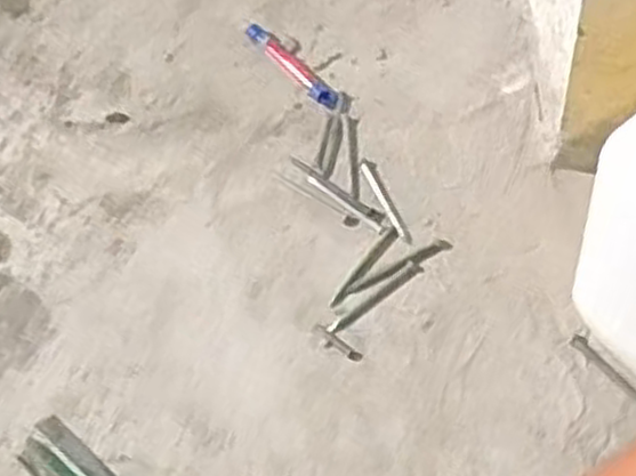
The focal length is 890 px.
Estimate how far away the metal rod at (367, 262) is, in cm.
64.2
